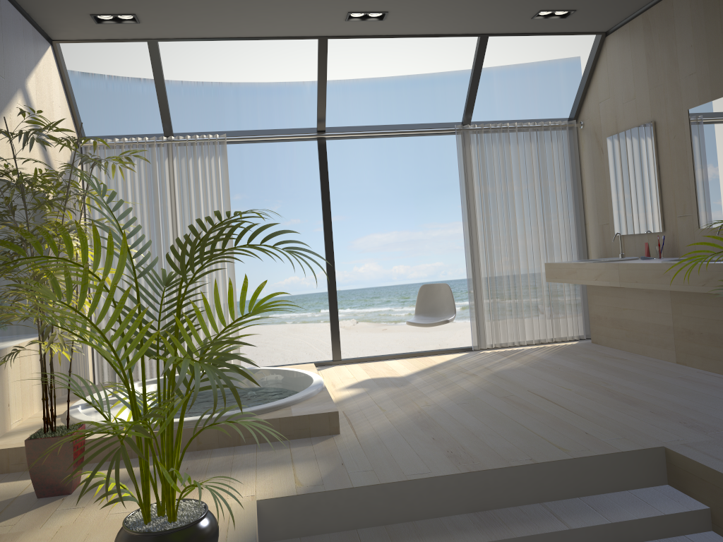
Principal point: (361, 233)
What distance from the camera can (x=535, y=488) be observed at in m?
2.73

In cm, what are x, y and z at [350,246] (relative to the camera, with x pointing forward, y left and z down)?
(1601, 28, 34)

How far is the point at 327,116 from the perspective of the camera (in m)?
16.1

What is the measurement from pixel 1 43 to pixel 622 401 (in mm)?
4269

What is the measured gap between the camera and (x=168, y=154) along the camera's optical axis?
17.7 ft

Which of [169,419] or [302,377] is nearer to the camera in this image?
[169,419]

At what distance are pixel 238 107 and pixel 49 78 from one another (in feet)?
37.0

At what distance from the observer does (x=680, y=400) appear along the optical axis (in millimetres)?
3600

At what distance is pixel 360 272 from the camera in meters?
16.0

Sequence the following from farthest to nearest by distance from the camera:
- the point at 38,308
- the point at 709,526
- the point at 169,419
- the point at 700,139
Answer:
1. the point at 700,139
2. the point at 38,308
3. the point at 709,526
4. the point at 169,419

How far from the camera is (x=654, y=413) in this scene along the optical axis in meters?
3.37

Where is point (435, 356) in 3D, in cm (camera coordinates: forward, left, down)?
(571, -68, 112)

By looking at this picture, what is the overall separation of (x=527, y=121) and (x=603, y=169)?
86 cm

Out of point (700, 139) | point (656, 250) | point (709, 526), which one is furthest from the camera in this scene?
point (656, 250)

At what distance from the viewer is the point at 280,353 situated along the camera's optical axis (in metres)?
15.6

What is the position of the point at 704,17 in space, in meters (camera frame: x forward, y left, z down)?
(4.29, -2.35, -1.48)

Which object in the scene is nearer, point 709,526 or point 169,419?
point 169,419

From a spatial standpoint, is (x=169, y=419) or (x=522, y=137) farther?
(x=522, y=137)

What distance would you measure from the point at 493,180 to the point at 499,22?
143cm

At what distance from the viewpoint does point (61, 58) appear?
4.86 m

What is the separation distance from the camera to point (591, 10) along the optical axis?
4905 mm

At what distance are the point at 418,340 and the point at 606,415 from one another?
41.6ft

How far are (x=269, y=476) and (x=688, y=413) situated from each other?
7.30ft
